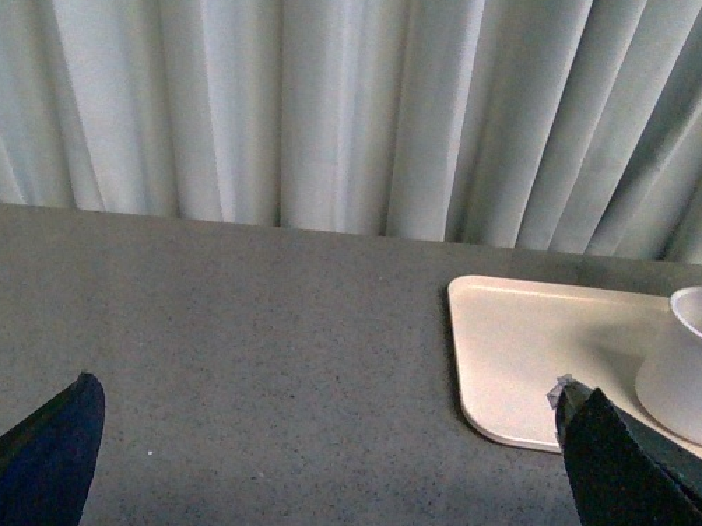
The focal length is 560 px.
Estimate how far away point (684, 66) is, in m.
0.544
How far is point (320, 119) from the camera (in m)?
0.629
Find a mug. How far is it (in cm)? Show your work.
Pixel: (681, 374)
Opposite edges: (679, 291), (679, 434)
Apparent span = 434 - 291 = 143 px
Actual span ≈ 10.6 cm
Depth = focal length · actual span / apparent span = 560 · 10.6 / 143 = 41.5 cm
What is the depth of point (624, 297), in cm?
57.7
